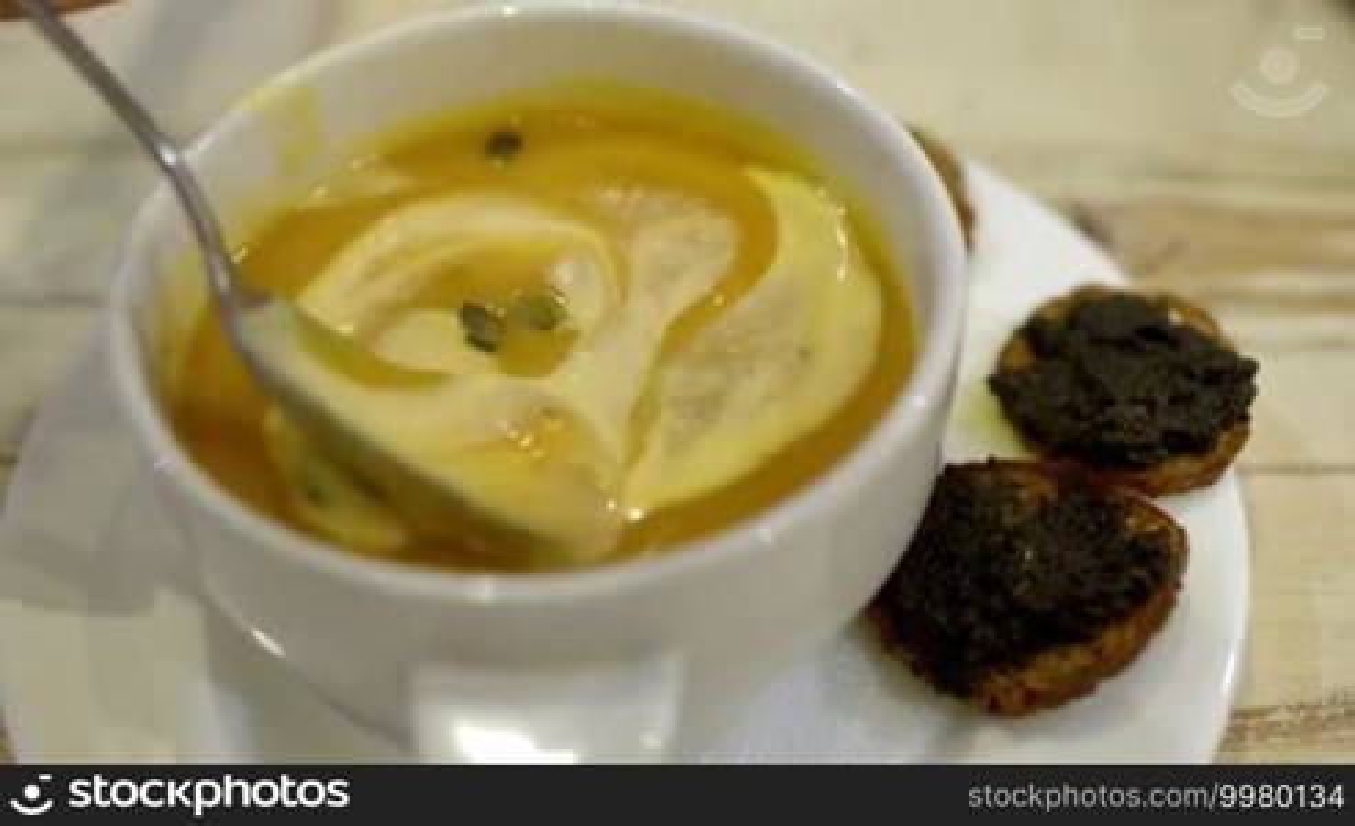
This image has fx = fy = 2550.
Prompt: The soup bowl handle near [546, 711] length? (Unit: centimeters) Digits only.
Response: 3.4

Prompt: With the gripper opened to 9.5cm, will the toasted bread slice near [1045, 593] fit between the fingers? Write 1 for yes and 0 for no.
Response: 1

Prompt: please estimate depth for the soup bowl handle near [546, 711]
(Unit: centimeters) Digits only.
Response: 32.5

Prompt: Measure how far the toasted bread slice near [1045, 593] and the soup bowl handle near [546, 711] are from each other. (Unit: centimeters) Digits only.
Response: 9.1

